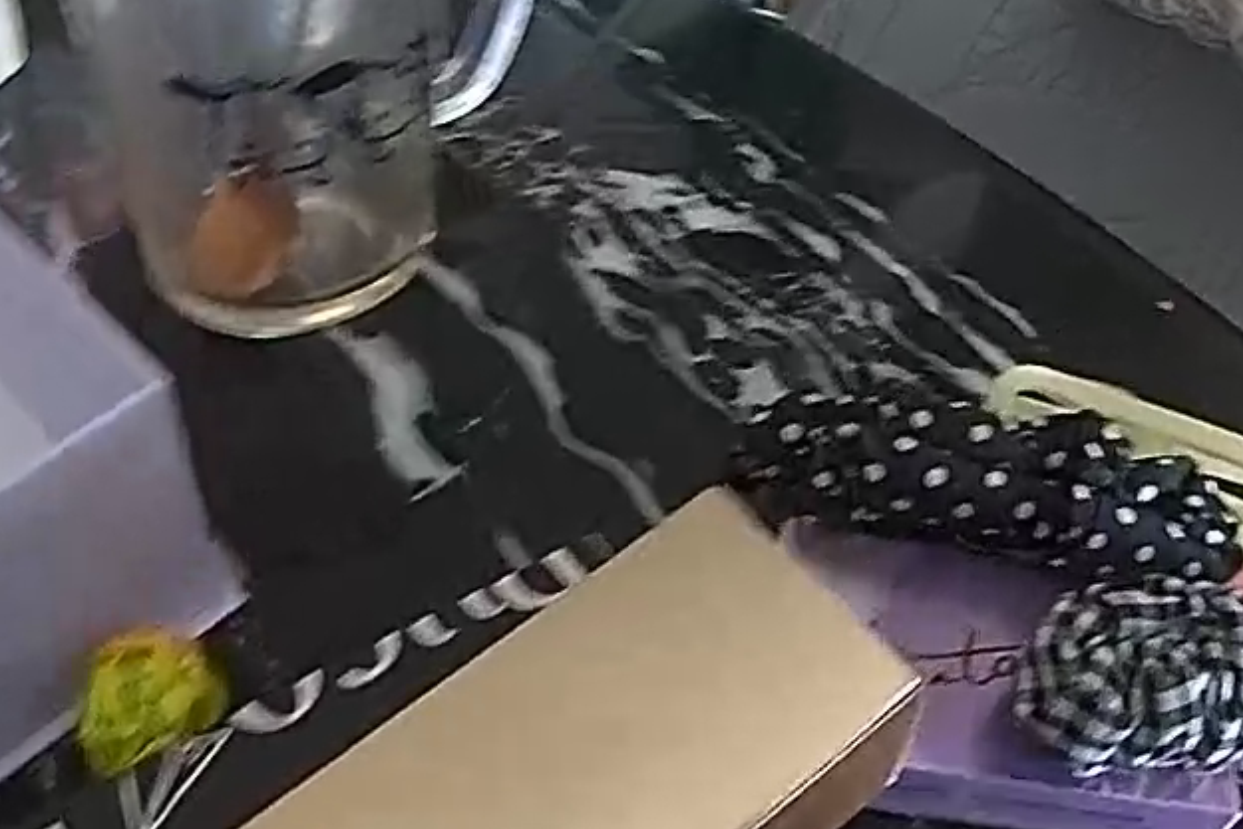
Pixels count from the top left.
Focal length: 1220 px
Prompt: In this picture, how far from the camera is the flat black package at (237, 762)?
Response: 0.172 metres

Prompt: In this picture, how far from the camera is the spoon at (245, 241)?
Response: 0.259 metres

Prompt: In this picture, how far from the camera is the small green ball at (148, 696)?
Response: 0.192 metres

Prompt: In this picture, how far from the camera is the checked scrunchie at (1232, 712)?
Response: 0.173 metres

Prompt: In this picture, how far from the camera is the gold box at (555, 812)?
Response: 0.157 metres

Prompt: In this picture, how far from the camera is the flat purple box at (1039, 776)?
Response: 0.192 metres

